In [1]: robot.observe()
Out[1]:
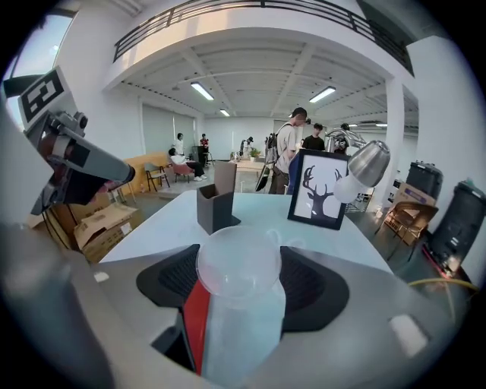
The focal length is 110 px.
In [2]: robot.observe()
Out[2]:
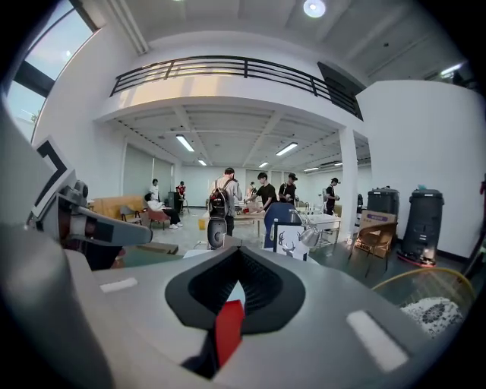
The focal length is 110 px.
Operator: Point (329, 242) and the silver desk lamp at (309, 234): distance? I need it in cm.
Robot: 236
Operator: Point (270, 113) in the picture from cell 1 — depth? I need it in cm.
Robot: 461
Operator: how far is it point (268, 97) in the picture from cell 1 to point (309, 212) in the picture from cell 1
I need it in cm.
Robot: 451
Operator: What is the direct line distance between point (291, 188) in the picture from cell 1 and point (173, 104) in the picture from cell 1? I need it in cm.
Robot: 482
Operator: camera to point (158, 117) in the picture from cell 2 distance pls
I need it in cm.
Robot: 209
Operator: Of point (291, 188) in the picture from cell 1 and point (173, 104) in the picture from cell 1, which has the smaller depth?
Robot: point (291, 188) in the picture from cell 1
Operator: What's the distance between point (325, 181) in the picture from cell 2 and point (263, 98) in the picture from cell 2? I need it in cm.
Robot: 436
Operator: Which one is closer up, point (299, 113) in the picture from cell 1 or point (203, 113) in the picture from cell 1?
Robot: point (299, 113) in the picture from cell 1
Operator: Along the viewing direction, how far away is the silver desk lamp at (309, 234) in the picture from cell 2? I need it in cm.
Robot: 31
